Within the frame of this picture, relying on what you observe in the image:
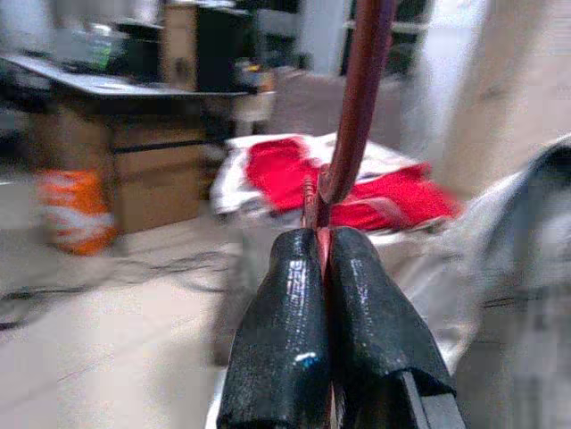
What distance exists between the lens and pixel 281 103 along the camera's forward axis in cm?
97.8

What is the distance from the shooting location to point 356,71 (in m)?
0.063

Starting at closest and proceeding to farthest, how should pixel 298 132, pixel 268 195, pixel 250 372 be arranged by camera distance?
1. pixel 250 372
2. pixel 268 195
3. pixel 298 132

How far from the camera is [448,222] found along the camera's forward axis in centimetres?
62.4

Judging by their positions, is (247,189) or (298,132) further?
(298,132)

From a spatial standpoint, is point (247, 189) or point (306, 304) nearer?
point (306, 304)

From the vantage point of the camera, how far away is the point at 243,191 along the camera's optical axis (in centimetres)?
62.5

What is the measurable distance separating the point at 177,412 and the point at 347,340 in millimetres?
1046

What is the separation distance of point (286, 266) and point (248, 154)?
61.1cm

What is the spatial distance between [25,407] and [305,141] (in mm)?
941

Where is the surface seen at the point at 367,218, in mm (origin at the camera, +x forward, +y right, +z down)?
(615, 134, 9)

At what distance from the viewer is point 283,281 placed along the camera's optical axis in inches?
2.73

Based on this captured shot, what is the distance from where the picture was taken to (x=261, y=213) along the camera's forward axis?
22.80 inches

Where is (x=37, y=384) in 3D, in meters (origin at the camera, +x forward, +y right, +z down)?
(0.949, -0.659, 0.452)

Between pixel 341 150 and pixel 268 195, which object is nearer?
pixel 341 150

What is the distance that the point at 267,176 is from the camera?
24.05 inches

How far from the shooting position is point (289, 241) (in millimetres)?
84

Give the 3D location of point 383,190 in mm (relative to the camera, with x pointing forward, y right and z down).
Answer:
(678, 178, -41)

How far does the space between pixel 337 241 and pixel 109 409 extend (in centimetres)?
107.1

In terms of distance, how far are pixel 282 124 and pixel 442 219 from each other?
1.714ft

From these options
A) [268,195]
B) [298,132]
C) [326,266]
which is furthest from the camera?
[298,132]

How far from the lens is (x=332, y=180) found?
0.076 meters
